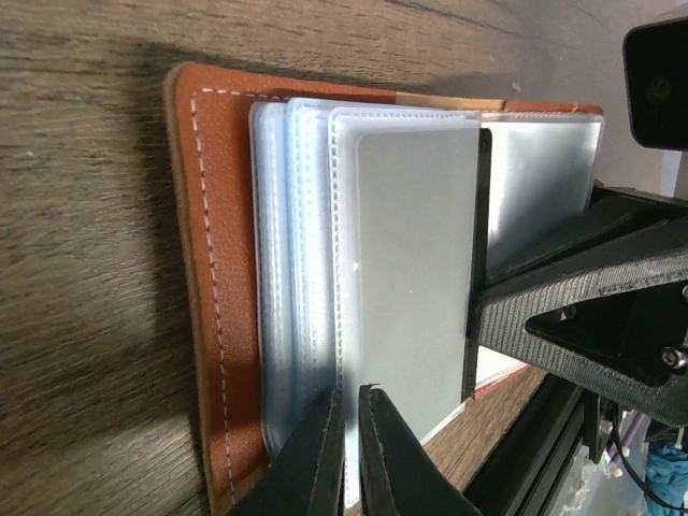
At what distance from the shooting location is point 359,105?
3.20 inches

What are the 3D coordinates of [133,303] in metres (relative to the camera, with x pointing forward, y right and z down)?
(0.069, -0.035, 0.007)

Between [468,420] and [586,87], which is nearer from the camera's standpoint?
[468,420]

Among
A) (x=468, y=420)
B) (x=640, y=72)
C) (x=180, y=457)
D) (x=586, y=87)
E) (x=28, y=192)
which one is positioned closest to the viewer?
(x=28, y=192)

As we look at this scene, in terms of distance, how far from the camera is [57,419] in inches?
2.44

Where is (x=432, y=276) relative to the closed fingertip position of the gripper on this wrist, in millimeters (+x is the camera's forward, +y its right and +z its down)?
(11, 21, -31)

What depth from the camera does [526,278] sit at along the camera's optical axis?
125mm

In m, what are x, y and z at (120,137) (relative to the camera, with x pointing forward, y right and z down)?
(0.065, -0.035, -0.019)

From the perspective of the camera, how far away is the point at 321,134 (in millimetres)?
74

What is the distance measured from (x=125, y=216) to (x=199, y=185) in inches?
0.49

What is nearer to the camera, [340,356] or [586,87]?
[340,356]

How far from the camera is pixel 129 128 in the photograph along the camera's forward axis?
66mm

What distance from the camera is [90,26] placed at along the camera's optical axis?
0.060m

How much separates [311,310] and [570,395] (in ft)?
0.901

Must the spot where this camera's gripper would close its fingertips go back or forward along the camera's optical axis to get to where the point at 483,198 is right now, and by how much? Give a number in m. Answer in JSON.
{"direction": "forward", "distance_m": 0.020}

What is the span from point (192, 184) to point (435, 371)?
81 millimetres

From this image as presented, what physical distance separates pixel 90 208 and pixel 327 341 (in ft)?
0.155

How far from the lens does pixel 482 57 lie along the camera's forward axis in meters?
0.150

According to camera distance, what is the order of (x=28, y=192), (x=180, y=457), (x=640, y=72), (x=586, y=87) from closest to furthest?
1. (x=28, y=192)
2. (x=180, y=457)
3. (x=640, y=72)
4. (x=586, y=87)

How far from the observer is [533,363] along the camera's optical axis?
12.8cm

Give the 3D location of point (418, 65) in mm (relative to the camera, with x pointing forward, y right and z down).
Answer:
(122, 20, -57)

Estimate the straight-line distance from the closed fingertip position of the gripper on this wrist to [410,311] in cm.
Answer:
2.8

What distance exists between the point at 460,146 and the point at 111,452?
96 millimetres

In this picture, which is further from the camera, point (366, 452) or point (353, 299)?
point (353, 299)

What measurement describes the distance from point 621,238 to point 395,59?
0.087 metres

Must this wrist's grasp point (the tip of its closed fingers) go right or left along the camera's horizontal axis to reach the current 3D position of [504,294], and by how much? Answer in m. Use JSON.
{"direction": "right", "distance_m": 0.045}

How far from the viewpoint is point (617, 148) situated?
0.330 metres
